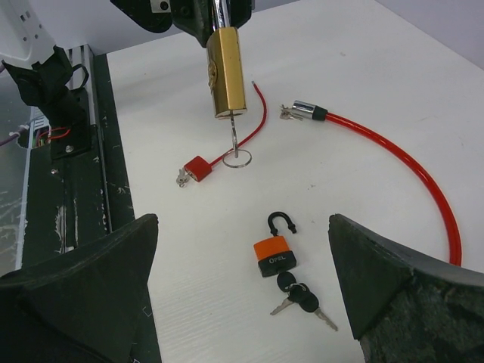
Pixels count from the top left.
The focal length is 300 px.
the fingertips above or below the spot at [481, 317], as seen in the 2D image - Above
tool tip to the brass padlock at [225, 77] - 7.2 cm
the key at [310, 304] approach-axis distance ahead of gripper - 3.2 cm
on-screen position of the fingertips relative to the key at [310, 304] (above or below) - Above
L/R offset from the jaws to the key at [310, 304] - Right 7.6 cm
